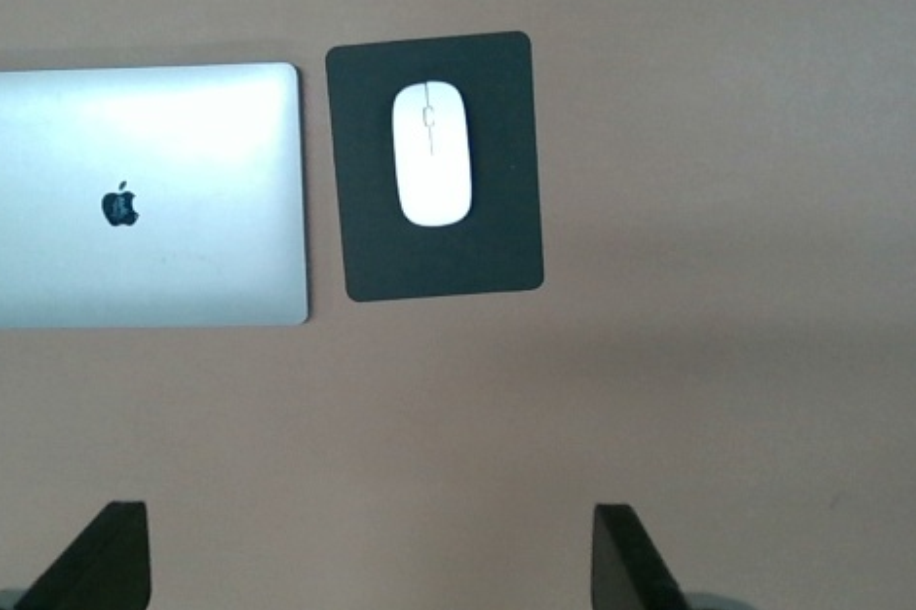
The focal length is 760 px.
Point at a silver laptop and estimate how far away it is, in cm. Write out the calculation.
Pixel: (119, 195)
Endpoints: (113, 68), (121, 325)
Size in pixels = √((121 - 113)² + (325 - 68)²) = 257 px
Actual size ≈ 21.2 cm
Distance = focal length · actual size / size in pixels = 760 · 21.2 / 257 = 62.7 cm
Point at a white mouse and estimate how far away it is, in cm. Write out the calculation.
Pixel: (431, 121)
Endpoints: (426, 82), (437, 224)
Size in pixels = √((437 - 426)² + (224 - 82)²) = 142 px
Actual size ≈ 11.2 cm
Distance = focal length · actual size / size in pixels = 760 · 11.2 / 142 = 59.9 cm
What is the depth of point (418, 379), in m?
0.641
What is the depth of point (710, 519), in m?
0.654
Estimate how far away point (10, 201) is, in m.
0.622
